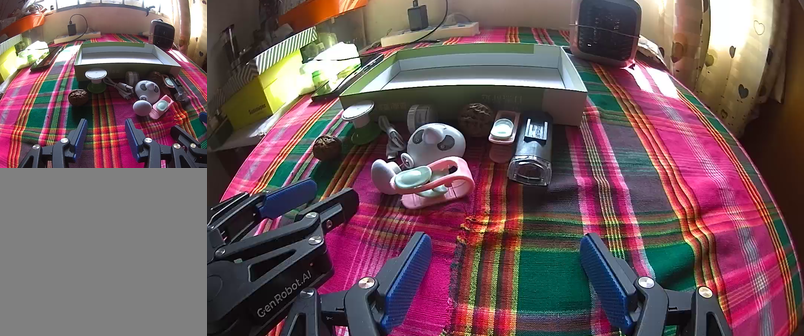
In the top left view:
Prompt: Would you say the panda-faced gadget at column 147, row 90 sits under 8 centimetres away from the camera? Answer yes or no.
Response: no

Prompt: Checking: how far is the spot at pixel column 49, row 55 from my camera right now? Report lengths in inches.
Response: 12.7 inches

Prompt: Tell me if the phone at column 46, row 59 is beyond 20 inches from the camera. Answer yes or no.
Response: no

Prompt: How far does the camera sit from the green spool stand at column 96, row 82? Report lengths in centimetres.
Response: 15.8 centimetres

